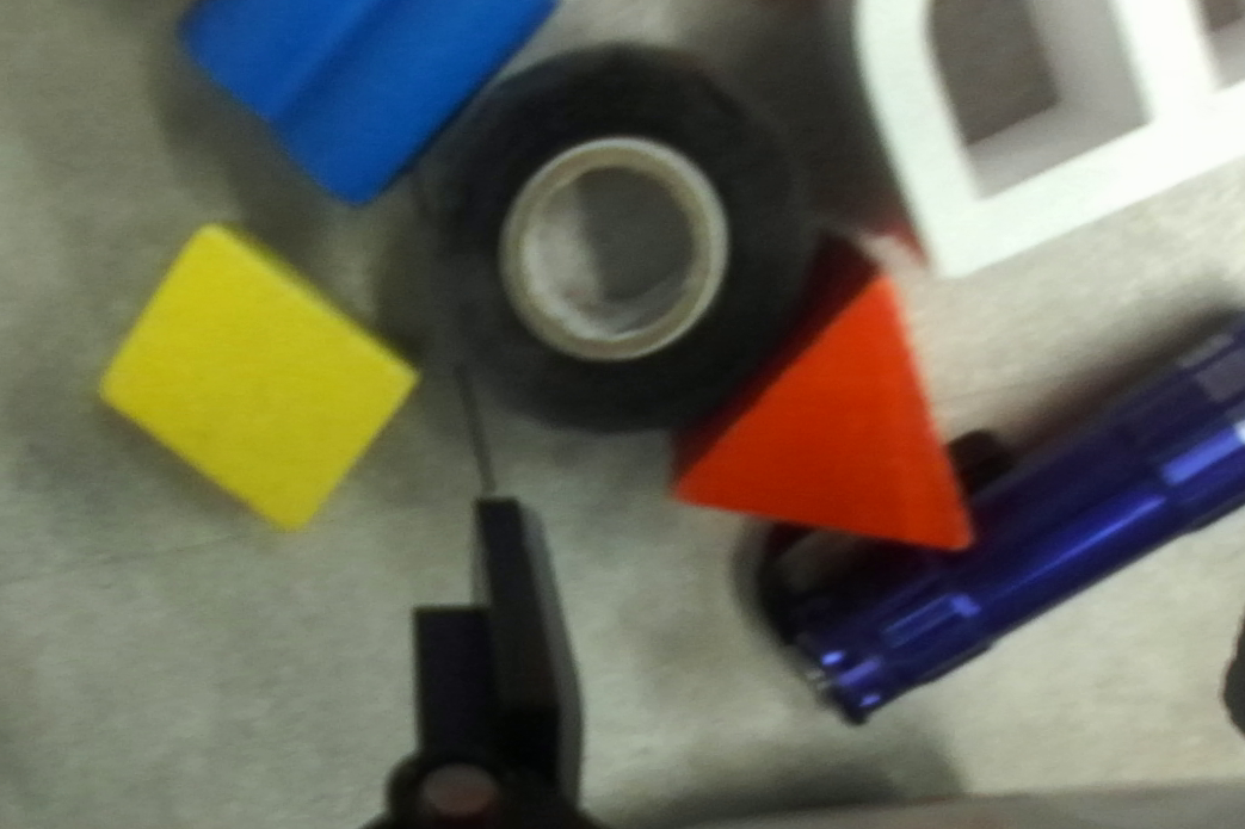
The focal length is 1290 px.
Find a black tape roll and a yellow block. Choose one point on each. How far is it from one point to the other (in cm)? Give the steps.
Black tape roll: at (635, 359), depth: about 19.0 cm
Yellow block: at (253, 377), depth: about 19.8 cm
Offset across the image: about 5.8 cm
Depth offset = 19.8 - 19.0 = 0.8 cm
Straight-line distance = sqrt(offset across the image^2 + depth offset^2) = sqrt(5.8^2 + 0.8^2) = 5.9 cm
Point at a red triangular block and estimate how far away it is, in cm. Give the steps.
Position in the image: (818, 458)
Opposite edges: (677, 493), (929, 407)
Span in the image = sqrt((929 - 677)^2 + (493 - 407)^2) = 266 px
True span: about 3.6 cm
Depth = focal length * true span / span in the image = 1290 * 3.6 / 266 = 17.5 cm
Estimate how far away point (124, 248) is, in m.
0.225
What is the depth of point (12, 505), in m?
0.248
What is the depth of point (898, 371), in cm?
17.6
